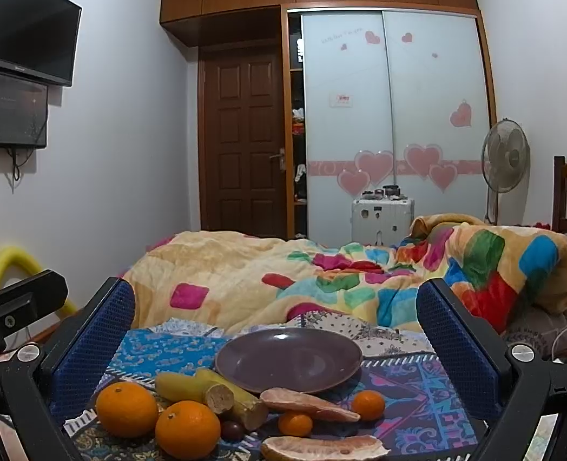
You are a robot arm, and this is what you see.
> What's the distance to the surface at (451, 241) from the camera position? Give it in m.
0.92 m
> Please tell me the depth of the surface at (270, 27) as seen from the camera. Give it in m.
2.43 m
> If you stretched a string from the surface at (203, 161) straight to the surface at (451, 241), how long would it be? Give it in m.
2.49 m
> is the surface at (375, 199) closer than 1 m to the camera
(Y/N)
N
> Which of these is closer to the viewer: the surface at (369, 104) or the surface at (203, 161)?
the surface at (369, 104)
